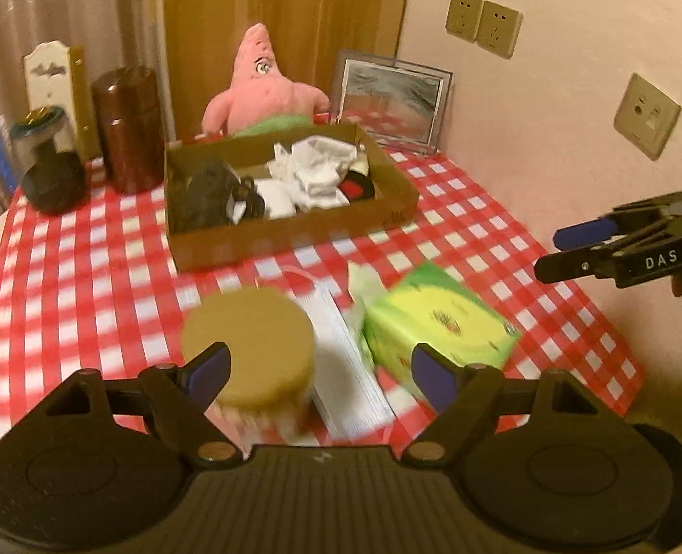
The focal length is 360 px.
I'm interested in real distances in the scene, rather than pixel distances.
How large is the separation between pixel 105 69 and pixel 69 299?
1.178 meters

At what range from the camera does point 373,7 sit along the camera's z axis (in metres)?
0.590

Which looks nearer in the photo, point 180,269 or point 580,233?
point 580,233

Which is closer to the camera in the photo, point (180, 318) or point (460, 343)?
point (460, 343)

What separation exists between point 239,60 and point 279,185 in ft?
0.857

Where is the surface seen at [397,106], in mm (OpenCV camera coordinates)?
(111, -319, 616)

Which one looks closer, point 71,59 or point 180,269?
point 180,269

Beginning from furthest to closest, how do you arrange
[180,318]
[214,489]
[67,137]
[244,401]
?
[67,137]
[180,318]
[244,401]
[214,489]

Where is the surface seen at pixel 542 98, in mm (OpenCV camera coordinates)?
(322, -274, 449)

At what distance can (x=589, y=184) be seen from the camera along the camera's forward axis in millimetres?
429

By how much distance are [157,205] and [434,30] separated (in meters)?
0.621

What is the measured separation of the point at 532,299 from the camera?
45.8 cm

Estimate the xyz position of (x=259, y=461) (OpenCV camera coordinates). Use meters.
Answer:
(-0.014, 0.034, 0.058)

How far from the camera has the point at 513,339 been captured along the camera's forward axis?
12.26 inches

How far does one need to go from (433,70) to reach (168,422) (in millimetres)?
686

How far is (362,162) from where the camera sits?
1.822 ft

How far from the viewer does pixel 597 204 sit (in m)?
0.427

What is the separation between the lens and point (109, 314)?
14.26 inches

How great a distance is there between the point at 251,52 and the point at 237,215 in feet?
1.067

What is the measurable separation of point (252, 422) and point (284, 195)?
344mm

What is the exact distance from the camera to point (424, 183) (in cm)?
60.6

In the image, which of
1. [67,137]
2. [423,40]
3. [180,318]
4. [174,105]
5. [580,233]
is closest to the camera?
[580,233]

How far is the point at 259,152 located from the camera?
55.8 cm
